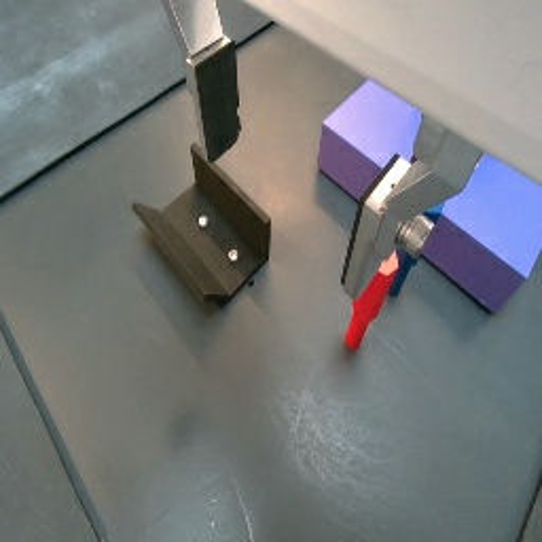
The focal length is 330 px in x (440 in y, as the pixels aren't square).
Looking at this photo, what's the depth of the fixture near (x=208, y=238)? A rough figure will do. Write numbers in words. Thirty-six centimetres
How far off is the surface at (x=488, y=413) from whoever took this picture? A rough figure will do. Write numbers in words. Twenty-nine centimetres
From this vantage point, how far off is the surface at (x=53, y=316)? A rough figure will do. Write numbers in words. Thirty-three centimetres
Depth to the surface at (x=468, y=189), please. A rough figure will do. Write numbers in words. Thirty-three centimetres
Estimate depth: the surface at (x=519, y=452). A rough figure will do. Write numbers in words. Twenty-eight centimetres
